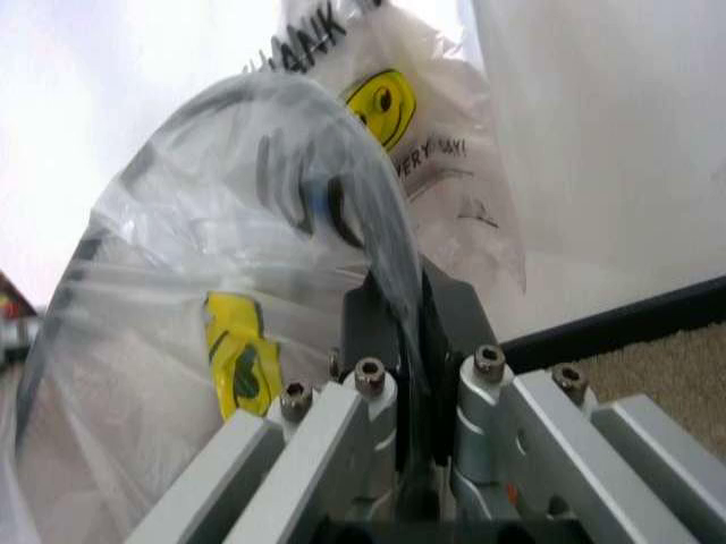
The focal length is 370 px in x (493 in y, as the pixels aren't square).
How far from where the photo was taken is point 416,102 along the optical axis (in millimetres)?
388

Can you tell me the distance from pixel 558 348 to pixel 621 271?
0.360ft

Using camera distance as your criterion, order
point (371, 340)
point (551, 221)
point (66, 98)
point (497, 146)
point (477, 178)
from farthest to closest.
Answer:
point (66, 98) → point (551, 221) → point (477, 178) → point (497, 146) → point (371, 340)

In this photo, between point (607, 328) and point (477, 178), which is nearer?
point (477, 178)

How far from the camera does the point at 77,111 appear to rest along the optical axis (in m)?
0.52

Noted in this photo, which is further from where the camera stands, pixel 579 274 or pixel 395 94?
pixel 579 274

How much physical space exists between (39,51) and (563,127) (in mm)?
665

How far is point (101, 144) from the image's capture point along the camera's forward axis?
535 mm

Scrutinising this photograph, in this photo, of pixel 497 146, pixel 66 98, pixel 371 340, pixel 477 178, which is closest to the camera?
pixel 371 340

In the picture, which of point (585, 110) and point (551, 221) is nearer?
point (585, 110)

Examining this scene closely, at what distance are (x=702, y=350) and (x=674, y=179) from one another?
168 millimetres

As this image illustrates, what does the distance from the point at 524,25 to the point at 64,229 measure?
0.74 m

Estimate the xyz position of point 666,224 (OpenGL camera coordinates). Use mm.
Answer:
(346, 42, -408)

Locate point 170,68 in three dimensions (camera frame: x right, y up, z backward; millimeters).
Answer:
(-237, 194, -459)

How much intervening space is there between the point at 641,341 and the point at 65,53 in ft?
2.66

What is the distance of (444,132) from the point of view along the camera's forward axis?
14.69 inches

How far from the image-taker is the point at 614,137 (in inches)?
15.04

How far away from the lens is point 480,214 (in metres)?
0.41

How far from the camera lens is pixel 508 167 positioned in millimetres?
420

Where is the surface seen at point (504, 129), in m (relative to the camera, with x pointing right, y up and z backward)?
(0.160, 0.120, -0.403)

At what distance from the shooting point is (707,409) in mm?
398

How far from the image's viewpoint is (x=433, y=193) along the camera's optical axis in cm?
43.2

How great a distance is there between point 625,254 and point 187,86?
0.56 m
